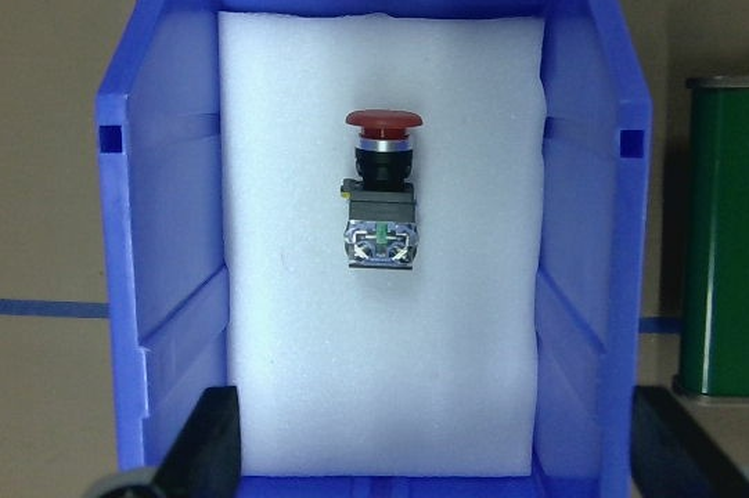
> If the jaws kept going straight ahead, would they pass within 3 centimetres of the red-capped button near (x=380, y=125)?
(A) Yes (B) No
(B) No
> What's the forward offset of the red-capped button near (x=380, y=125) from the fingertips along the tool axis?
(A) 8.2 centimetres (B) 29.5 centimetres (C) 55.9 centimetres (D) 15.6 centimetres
(D) 15.6 centimetres
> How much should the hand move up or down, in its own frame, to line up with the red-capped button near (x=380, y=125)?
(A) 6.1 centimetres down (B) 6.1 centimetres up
(B) 6.1 centimetres up
